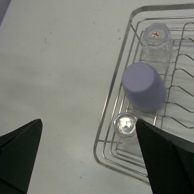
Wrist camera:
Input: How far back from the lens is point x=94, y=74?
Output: Around 0.447 metres
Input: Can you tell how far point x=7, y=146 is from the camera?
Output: Around 0.085 metres
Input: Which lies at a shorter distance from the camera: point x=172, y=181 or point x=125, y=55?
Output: Point x=172, y=181
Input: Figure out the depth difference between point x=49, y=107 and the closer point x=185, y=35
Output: Around 0.094 metres
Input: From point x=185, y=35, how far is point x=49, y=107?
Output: Around 0.400 metres
